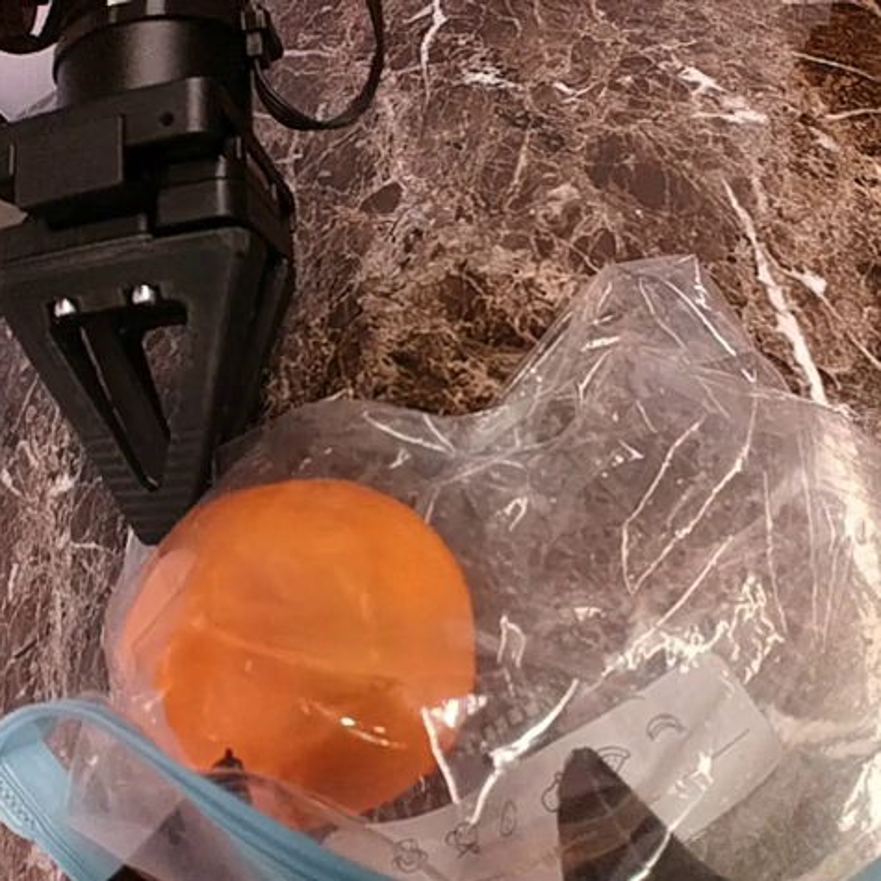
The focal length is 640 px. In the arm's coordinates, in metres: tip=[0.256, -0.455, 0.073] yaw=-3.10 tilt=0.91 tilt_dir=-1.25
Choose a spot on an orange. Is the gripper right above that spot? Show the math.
Orange: pixel (299, 629)
Going straight down, the gripper lands at: (477, 765)
Error right in the picture: about -0.026 m
Error up in the picture: about 0.029 m
Picture right, in the arm's axes = (cos(yaw), sin(yaw)) = (cos(-3.10), sin(-3.10)) = (-0.999, -0.042)
Picture up, in the arm's axes = (-sin(yaw), cos(yaw)) = (0.042, -0.999)
Move = error right * picture right + error up * picture up = -0.026 * (-0.999, -0.042) + 0.029 * (0.042, -0.999) = (0.027, -0.028) m
Target = tip + move = (0.256, -0.455) + (0.027, -0.028) = (0.283, -0.483) m
Distance to move = sqrt(0.027^2 + (-0.028)^2) = 0.039 m
Lined up (within 0.02 m)? 0.039 >= 0.02, so no
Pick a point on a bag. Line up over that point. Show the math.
Bag: pixel (735, 620)
Going straight down, the gripper lands at: (477, 765)
Error right in the picture: about 0.063 m
Error up in the picture: about 0.028 m
Picture right, in the arm's axes = (cos(yaw), sin(yaw)) = (cos(-3.10), sin(-3.10)) = (-0.999, -0.042)
Picture up, in the arm's axes = (-sin(yaw), cos(yaw)) = (0.042, -0.999)
Move = error right * picture right + error up * picture up = 0.063 * (-0.999, -0.042) + 0.028 * (0.042, -0.999) = (-0.062, -0.031) m
Target = tip + move = (0.256, -0.455) + (-0.062, -0.031) = (0.194, -0.486) m
Distance to move = sqrt((-0.062)^2 + (-0.031)^2) = 0.069 m
Lined up before moving (within 0.02 m)? 0.069 >= 0.02, so no
